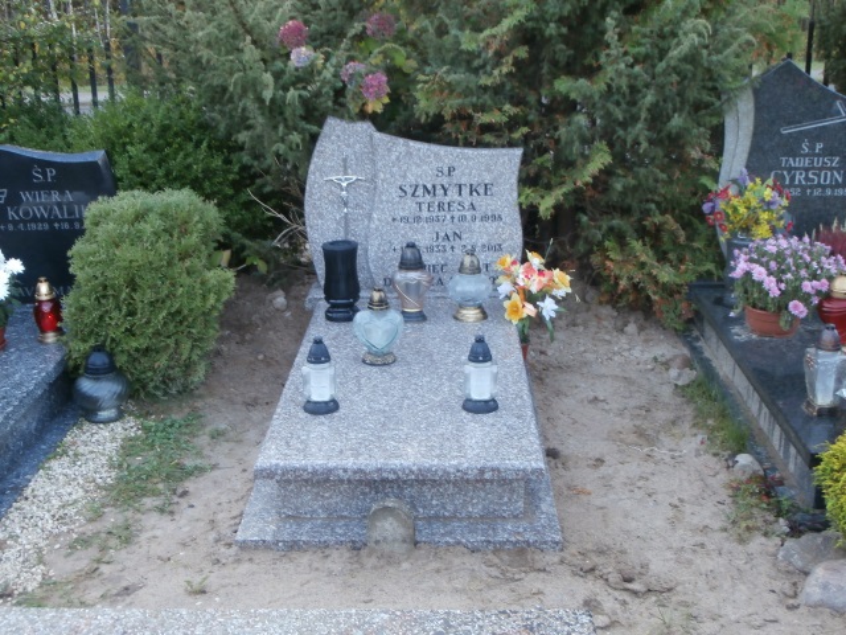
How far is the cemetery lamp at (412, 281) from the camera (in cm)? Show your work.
Edges: (416, 244), (406, 321)
Real size ≈ 29.6 cm
Apparent size = √((416 - 406)² + (321 - 244)²) = 78 px
Focal length ≈ 930 px
Depth = focal length · real size / apparent size = 930 · 29.6 / 78 = 352.9 cm
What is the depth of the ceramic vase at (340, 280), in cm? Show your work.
Edges: (340, 239), (342, 322)
Real size ≈ 31.0 cm
Apparent size = √((342 - 340)² + (322 - 239)²) = 83 px
Depth = focal length · real size / apparent size = 930 · 31.0 / 83 = 347.3 cm
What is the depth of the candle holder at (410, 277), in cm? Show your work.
Edges: (416, 244), (405, 321)
Real size ≈ 29.4 cm
Apparent size = √((416 - 405)² + (321 - 244)²) = 78 px
Depth = focal length · real size / apparent size = 930 · 29.4 / 78 = 350.5 cm
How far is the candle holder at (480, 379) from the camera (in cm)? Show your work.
Edges: (480, 334), (480, 414)
Real size ≈ 24.2 cm
Apparent size = 414 - 334 = 80 px
Depth = focal length · real size / apparent size = 930 · 24.2 / 80 = 281.3 cm
